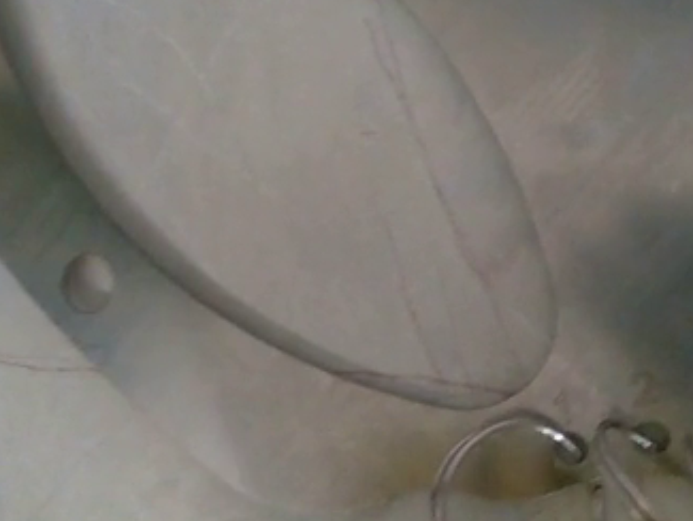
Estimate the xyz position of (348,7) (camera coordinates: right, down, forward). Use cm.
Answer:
(0.0, -3.5, 11.9)

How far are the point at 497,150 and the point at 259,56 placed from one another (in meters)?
0.038

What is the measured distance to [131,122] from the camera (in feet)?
0.431

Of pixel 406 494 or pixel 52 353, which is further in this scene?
pixel 52 353

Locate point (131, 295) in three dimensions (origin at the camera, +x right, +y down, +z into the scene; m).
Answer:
(-0.033, 0.006, 0.130)

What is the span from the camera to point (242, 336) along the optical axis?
12.3 centimetres

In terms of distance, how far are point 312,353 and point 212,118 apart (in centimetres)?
3.8

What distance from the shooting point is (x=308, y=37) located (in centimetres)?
12.1

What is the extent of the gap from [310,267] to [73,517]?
0.058m

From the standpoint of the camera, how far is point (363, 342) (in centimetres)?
11.6

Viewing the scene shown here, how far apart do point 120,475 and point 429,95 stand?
74 mm

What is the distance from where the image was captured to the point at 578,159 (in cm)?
10.7

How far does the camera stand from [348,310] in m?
0.117

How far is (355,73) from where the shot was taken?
4.67 inches

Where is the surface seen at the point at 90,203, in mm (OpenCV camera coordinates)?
(-40, -9, 133)

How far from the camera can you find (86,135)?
5.28 inches

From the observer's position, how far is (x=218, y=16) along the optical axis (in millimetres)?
127

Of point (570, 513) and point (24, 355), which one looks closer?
point (570, 513)

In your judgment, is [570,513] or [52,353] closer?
[570,513]

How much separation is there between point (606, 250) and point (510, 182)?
0.59 inches
